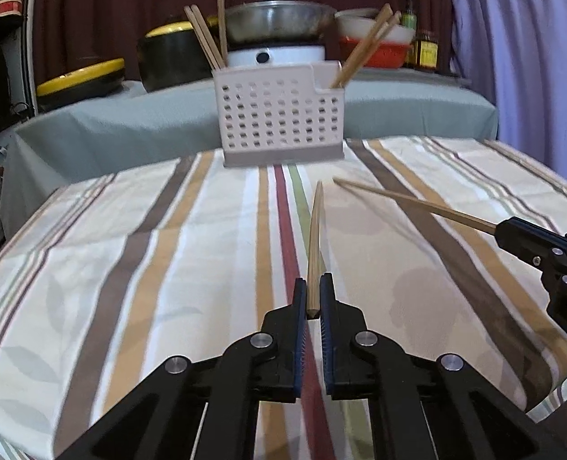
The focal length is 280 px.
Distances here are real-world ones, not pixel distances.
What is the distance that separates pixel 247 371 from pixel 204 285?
5.90 inches

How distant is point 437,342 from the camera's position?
144mm

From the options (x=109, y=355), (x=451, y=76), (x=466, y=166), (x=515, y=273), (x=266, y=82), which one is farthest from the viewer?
(x=451, y=76)

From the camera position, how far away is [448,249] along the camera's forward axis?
0.212m

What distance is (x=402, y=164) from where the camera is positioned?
37.4 cm

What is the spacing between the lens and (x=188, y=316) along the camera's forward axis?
0.589 ft

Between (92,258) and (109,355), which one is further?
(92,258)

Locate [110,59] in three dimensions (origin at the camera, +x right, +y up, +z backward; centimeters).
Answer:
(-71.3, 65.7, -77.5)

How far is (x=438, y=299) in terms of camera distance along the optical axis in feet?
0.561

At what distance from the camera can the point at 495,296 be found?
16.2 cm

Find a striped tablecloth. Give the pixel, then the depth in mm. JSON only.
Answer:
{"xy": [129, 275], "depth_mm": 215}

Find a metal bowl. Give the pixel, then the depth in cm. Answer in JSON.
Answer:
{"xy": [277, 21], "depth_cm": 45.7}

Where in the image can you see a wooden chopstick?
[316,230]

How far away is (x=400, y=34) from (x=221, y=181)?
567mm

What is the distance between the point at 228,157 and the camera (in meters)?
0.397

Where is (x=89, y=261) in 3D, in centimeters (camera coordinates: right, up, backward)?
(-20.2, -3.4, -23.1)

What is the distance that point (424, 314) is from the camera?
16.3cm

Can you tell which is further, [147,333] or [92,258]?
[92,258]

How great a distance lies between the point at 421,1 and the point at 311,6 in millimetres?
569

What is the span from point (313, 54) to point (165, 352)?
0.629m

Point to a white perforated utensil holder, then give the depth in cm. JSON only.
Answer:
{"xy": [279, 118], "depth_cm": 35.9}
